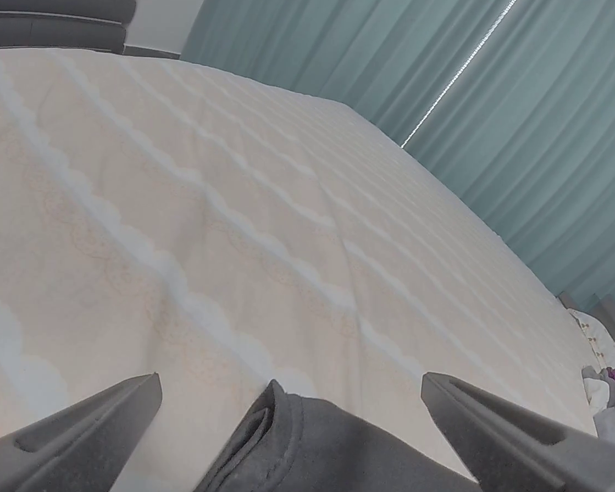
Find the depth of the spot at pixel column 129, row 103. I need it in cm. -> ~22.0 cm.
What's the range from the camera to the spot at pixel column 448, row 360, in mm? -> ~223 mm.
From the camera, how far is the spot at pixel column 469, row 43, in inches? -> ~43.3 in.
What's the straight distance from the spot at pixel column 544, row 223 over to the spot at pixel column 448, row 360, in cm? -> ~157.4 cm.
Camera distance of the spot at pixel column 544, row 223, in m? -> ~1.270 m.
